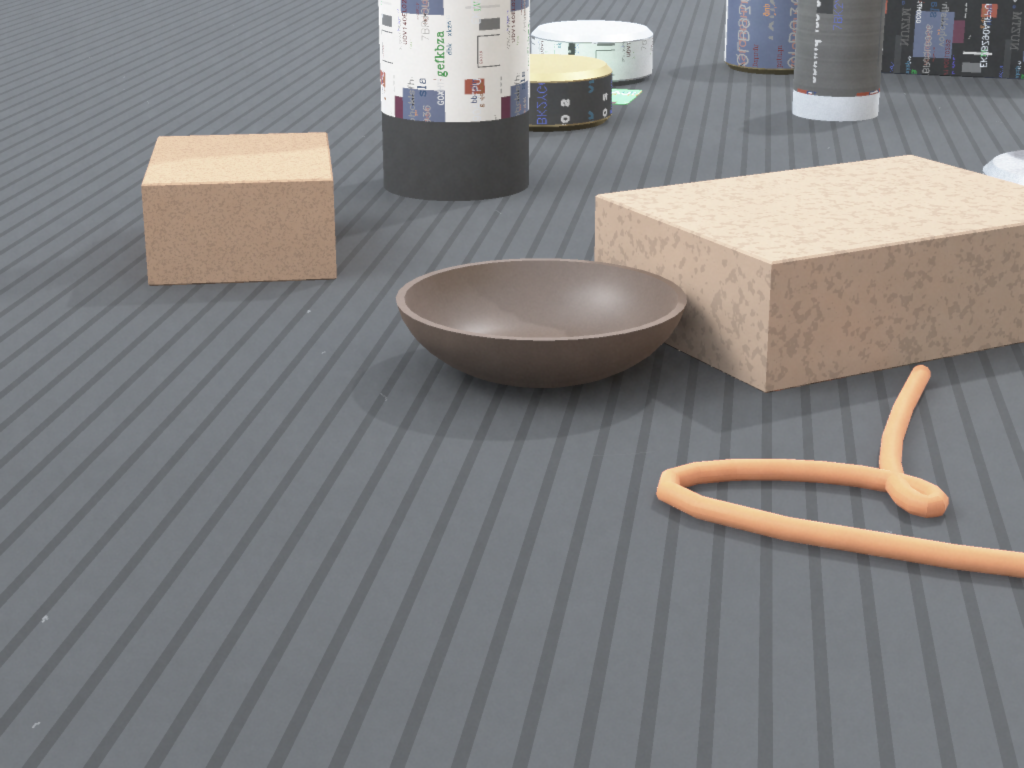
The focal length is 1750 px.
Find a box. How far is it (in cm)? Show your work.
Location: (239, 209)
Edge pixels: (143, 211), (333, 205)
Size in the image = sqrt((333 - 143)^2 + (211 - 205)^2) = 190 px
Physical size ≈ 7.8 cm
Depth = focal length * physical size / size in the image = 1750 * 7.8 / 190 = 71.8 cm
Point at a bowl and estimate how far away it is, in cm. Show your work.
Location: (541, 313)
Edge pixels: (404, 323), (678, 323)
Size in the image = 678 - 404 = 274 px
Physical size ≈ 9.4 cm
Depth = focal length * physical size / size in the image = 1750 * 9.4 / 274 = 60.0 cm
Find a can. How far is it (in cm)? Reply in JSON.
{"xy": [601, 43], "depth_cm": 118.7}
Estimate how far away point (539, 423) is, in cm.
57.8
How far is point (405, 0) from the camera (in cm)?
85.4
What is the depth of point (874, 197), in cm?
67.9
